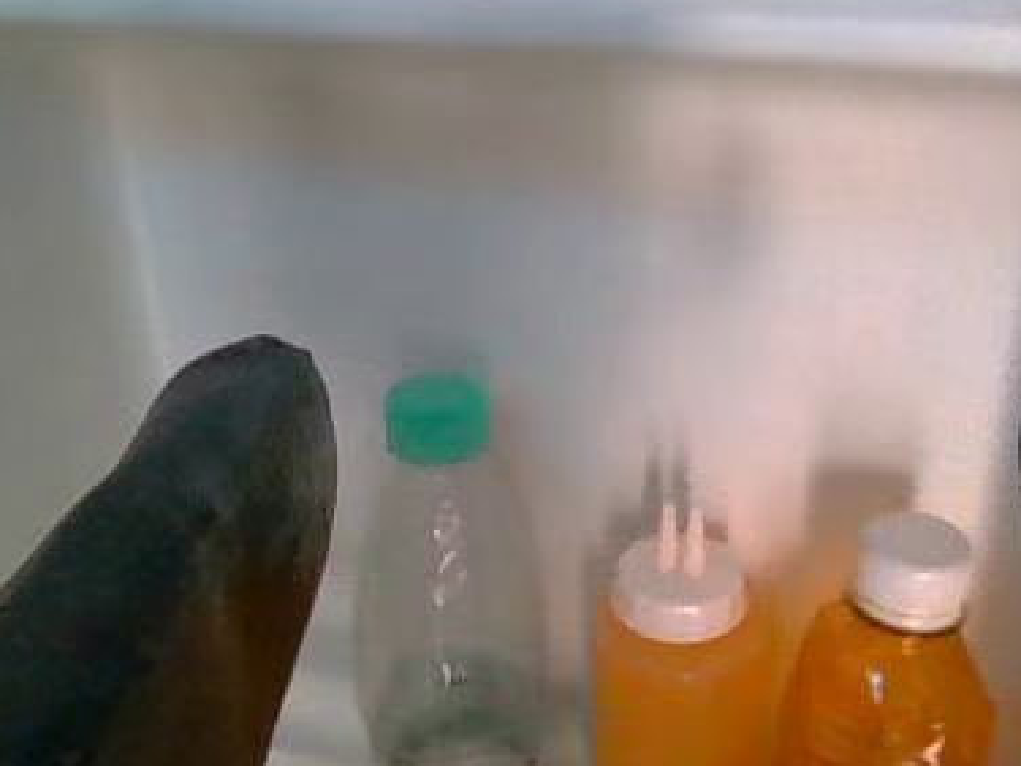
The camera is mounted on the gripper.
Measure the width of the white cap seen at (913, 555) from the image. I need it in millimetres. Reply in plain English. -> 26 mm wide.
Tell me if the green cap seen at (438, 411) is wider than 61 mm. Reply YES or NO. -> NO
